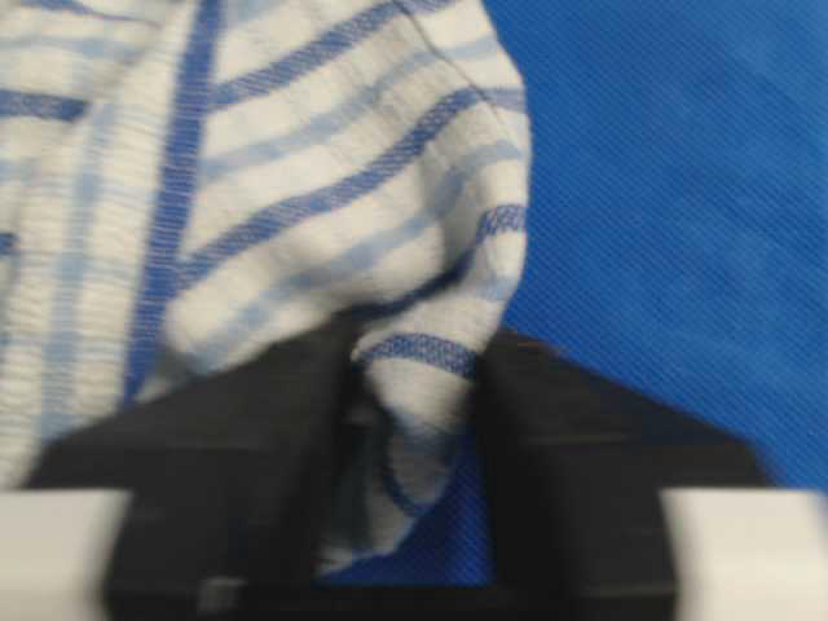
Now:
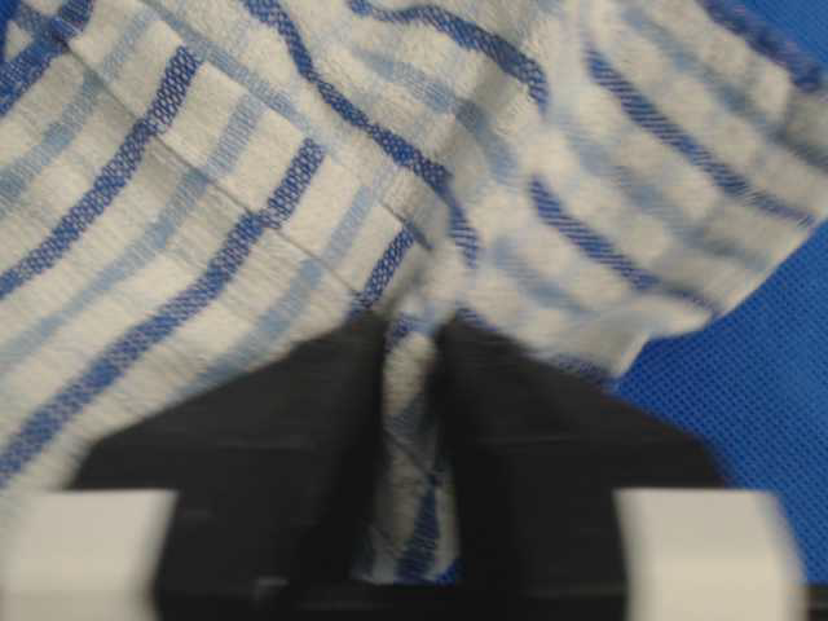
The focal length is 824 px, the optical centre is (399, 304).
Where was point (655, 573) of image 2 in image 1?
on the gripper
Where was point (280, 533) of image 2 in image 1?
on the gripper
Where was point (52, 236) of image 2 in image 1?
out of view
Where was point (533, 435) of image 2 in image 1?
on the gripper
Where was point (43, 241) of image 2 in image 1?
out of view
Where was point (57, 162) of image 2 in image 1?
out of view
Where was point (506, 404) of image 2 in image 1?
on the gripper
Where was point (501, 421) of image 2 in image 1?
on the gripper
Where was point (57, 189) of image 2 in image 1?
out of view
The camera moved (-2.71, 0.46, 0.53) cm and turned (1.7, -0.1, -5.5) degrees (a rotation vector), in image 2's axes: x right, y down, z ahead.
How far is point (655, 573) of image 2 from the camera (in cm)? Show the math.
In image 1: it moves with the camera, so can't triangulate
Estimated depth ≈ 7.4 cm
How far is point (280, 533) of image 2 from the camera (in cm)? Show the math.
In image 1: it moves with the camera, so can't triangulate
Estimated depth ≈ 8.5 cm
